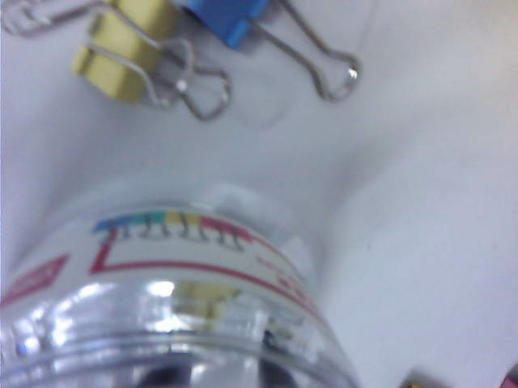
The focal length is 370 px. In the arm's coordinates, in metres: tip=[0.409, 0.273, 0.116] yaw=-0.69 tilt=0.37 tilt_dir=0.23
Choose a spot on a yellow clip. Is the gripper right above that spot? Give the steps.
Yellow clip: at (155, 16)
Spot straight below the gripper: (218, 283)
Offset right in the image: about -0.015 m
Offset up in the image: about 0.077 m
Image right, in the arm's axes = (cos(yaw), sin(yaw)) = (cos(-0.69), sin(-0.69)) = (0.771, -0.637)
Image up, in the arm's axes = (-sin(yaw), cos(yaw)) = (0.637, 0.771)
Move = offset right * image right + offset up * image up = -0.015 * (0.771, -0.637) + 0.077 * (0.637, 0.771) = (0.037, 0.069) m
Goal = tip + move = (0.409, 0.273) + (0.037, 0.069) = (0.446, 0.342) m
Distance to move = sqrt(0.037^2 + 0.069^2) = 0.078 m
Lined up (within 0.02 m)? 0.078 >= 0.02, so no
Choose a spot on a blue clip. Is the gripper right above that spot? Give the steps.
Blue clip: at (225, 16)
Spot straight below the gripper: (218, 283)
Offset right in the image: about 0.002 m
Offset up in the image: about 0.079 m
Image right, in the arm's axes = (cos(yaw), sin(yaw)) = (cos(-0.69), sin(-0.69)) = (0.771, -0.637)
Image up, in the arm's axes = (-sin(yaw), cos(yaw)) = (0.637, 0.771)
Move = offset right * image right + offset up * image up = 0.002 * (0.771, -0.637) + 0.079 * (0.637, 0.771) = (0.052, 0.060) m
Goal = tip + move = (0.409, 0.273) + (0.052, 0.060) = (0.461, 0.333) m
Distance to move = sqrt(0.052^2 + 0.060^2) = 0.079 m
Lined up (within 0.02 m)? 0.079 >= 0.02, so no
